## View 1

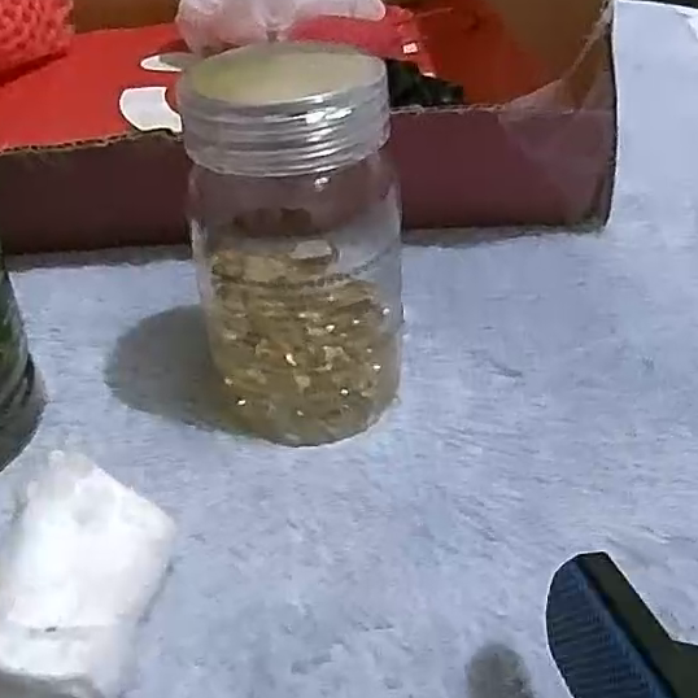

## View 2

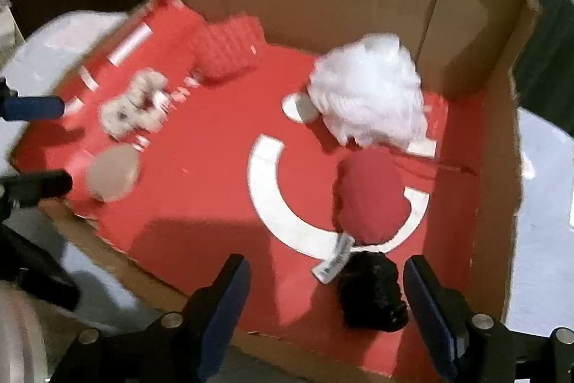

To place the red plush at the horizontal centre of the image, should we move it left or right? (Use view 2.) left
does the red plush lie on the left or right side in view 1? left
